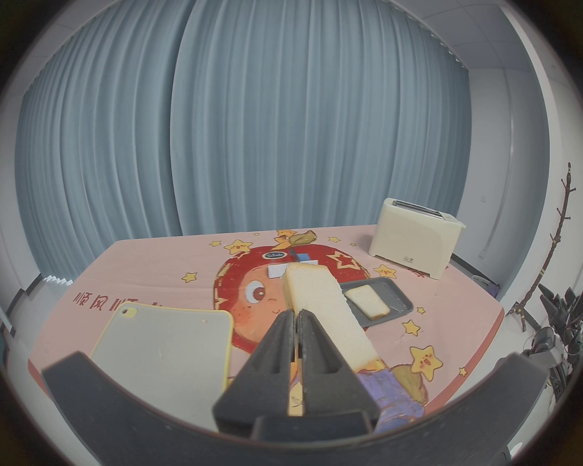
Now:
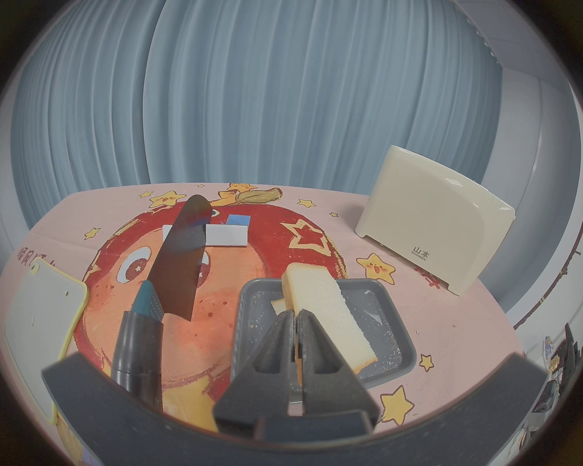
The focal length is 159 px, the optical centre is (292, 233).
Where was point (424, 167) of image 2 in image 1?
[403, 214]
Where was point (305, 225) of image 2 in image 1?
[340, 254]
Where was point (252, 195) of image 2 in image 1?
[298, 238]
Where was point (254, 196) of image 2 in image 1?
[300, 239]
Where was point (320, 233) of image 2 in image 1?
[350, 258]
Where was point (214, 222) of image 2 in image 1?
[289, 260]
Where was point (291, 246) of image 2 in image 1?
[338, 267]
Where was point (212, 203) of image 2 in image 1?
[276, 247]
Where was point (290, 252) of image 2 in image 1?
[340, 270]
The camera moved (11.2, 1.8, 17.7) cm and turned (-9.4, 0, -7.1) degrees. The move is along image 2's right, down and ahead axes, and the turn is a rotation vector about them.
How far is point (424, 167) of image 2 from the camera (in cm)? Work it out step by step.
In image 1: (403, 214)
Lens distortion: too large to triangulate
Estimated depth ≈ 16.3 cm
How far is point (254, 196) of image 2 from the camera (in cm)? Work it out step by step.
In image 1: (300, 239)
Lens distortion: small
Corrected for the turn = (300, 239) rotated by (9.4, 0, 7.1) degrees = (301, 214)
Disparity in x = 301 - 254 = 47 px
Pixels from centre = 301 - 292 = 9 px
Depth = (focal length * move right - pixels from centre * move ahead) / disparity = (159 * 11.2 - 9 * 17.7) / 47 = (1780.8 - 159.3) / 47 = 1621.5 / 47 = 34.5 cm
